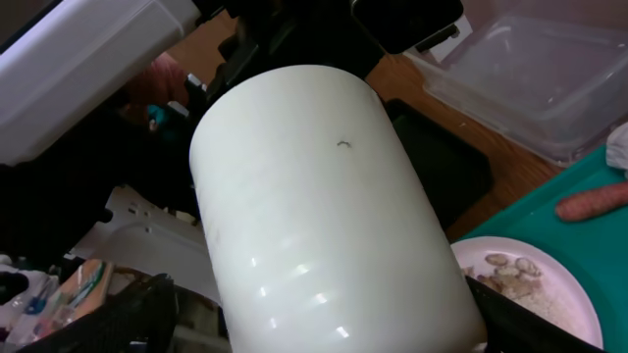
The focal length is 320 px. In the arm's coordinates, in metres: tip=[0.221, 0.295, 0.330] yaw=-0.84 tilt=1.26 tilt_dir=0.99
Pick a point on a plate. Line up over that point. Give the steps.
Plate: pixel (572, 312)
Where the gripper would land: (310, 291)
Gap right in the picture ~ 0.059 m
Gap up in the picture ~ 0.069 m, after correcting for the viewing angle (in raw pixels, the point is below the landing spot)
Picture right, in the arm's axes = (cos(yaw), sin(yaw)) = (cos(-0.84), sin(-0.84)) = (0.667, -0.745)
Picture up, in the arm's axes = (-sin(yaw), cos(yaw)) = (0.745, 0.667)
Move = gap right * picture right + gap up * picture up = 0.059 * (0.667, -0.745) + 0.069 * (0.745, 0.667) = (0.091, 0.002) m
Target = tip + move = (0.221, 0.295) + (0.091, 0.002) = (0.312, 0.297) m
Distance to move = sqrt(0.091**2 + 0.002**2) = 0.091 m
Lined up already (within 0.02 m)? 0.091 >= 0.02, so no
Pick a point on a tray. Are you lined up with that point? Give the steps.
Tray: pixel (587, 244)
Where the gripper would land: (310, 291)
Gap right in the picture ~ 0.100 m
Gap up in the picture ~ 0.132 m
Picture right, in the arm's axes = (cos(yaw), sin(yaw)) = (cos(-0.84), sin(-0.84)) = (0.667, -0.745)
Picture up, in the arm's axes = (-sin(yaw), cos(yaw)) = (0.745, 0.667)
Move = gap right * picture right + gap up * picture up = 0.100 * (0.667, -0.745) + 0.132 * (0.745, 0.667) = (0.165, 0.014) m
Target = tip + move = (0.221, 0.295) + (0.165, 0.014) = (0.386, 0.309) m
Distance to move = sqrt(0.165**2 + 0.014**2) = 0.166 m
Lined up (within 0.02 m)? 0.166 >= 0.02, so no
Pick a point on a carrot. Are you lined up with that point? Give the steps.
Carrot: pixel (590, 204)
Where the gripper would land: (310, 291)
Gap right in the picture ~ 0.120 m
Gap up in the picture ~ 0.160 m
Picture right, in the arm's axes = (cos(yaw), sin(yaw)) = (cos(-0.84), sin(-0.84)) = (0.667, -0.745)
Picture up, in the arm's axes = (-sin(yaw), cos(yaw)) = (0.745, 0.667)
Move = gap right * picture right + gap up * picture up = 0.120 * (0.667, -0.745) + 0.160 * (0.745, 0.667) = (0.199, 0.017) m
Target = tip + move = (0.221, 0.295) + (0.199, 0.017) = (0.420, 0.312) m
Distance to move = sqrt(0.199**2 + 0.017**2) = 0.200 m
Lined up (within 0.02 m)? 0.200 >= 0.02, so no
